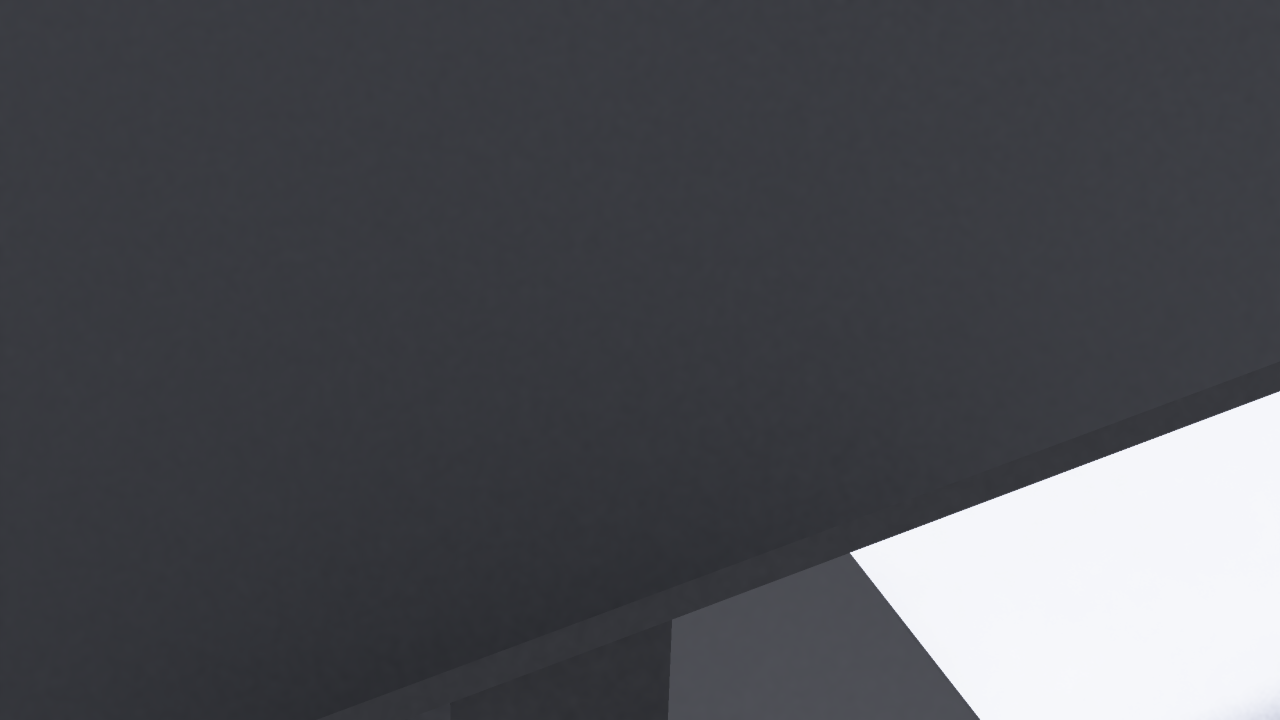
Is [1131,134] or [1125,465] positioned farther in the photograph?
[1125,465]

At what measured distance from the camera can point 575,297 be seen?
721 mm

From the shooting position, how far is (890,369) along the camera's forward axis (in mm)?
783

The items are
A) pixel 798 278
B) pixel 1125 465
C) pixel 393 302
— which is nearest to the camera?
pixel 393 302

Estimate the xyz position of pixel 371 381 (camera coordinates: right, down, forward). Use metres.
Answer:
(-0.052, 0.004, 0.708)

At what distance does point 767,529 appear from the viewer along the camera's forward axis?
79.7 cm

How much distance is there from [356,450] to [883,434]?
0.13 metres

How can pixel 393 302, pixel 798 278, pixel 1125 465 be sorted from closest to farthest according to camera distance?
pixel 393 302 → pixel 798 278 → pixel 1125 465

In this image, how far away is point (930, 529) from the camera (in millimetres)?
946

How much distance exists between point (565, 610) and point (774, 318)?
0.265 ft

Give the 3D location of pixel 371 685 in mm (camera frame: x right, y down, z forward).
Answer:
(-56, 68, 766)

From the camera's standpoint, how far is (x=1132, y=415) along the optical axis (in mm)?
836

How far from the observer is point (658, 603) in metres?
0.80

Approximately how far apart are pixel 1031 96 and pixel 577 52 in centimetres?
11.6

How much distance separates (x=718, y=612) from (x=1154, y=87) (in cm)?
20.6

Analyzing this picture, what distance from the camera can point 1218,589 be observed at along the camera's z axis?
0.93 m

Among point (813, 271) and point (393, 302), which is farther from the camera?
point (813, 271)

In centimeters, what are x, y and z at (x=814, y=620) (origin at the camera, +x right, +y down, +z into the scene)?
(4.3, 6.5, 90.8)

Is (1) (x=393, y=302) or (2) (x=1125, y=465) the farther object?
(2) (x=1125, y=465)

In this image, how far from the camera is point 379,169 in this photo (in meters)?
0.67

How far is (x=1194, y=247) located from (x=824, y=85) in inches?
5.06

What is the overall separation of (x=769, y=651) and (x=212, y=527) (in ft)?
0.73

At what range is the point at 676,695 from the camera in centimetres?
88.9
